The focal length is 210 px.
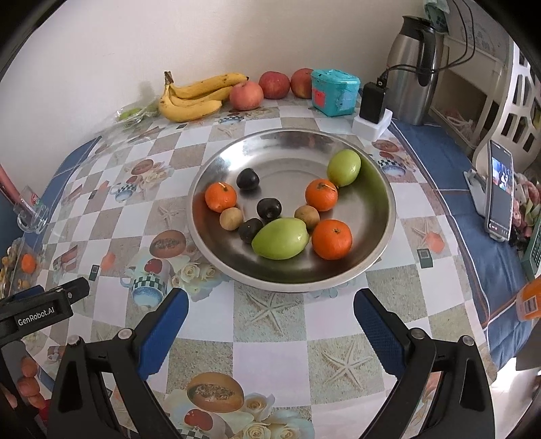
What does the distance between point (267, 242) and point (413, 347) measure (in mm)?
147

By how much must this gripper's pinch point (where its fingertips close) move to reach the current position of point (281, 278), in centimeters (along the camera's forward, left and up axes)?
(5.6, -1.0, -0.6)

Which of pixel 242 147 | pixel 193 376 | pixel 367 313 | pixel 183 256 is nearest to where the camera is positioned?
pixel 367 313

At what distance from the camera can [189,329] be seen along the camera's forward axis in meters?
0.18

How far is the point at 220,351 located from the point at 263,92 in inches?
19.13

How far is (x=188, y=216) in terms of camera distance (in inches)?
8.16

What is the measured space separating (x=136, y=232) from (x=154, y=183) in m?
0.09

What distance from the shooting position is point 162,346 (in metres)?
0.07

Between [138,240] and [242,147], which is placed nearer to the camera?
[138,240]

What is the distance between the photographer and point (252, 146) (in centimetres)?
27.8

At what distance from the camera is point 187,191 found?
273mm

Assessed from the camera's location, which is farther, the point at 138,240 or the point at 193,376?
the point at 138,240

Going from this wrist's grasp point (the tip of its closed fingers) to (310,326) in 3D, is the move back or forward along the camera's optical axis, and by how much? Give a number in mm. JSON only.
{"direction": "forward", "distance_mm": 42}

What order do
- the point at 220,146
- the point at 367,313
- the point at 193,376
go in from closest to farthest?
the point at 367,313 < the point at 193,376 < the point at 220,146

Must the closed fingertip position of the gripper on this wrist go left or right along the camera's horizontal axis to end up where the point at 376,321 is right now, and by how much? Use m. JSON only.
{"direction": "right", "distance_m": 0.047}

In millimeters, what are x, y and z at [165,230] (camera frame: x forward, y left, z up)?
(241, 132, 2)

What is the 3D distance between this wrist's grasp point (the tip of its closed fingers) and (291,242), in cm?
6.4

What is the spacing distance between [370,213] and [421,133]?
0.31m

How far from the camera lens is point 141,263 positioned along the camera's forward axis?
21.7 cm

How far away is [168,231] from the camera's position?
0.24 m

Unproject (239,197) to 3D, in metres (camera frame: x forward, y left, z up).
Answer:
(0.256, 0.038, 0.044)

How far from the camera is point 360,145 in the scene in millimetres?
299

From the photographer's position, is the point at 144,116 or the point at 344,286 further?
the point at 144,116

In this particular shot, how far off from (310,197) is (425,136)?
0.35 metres

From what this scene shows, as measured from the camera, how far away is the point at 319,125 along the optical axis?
0.33 m

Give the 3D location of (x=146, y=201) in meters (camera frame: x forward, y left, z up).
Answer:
(0.274, 0.187, 0.047)

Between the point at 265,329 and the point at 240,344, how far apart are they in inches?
1.07
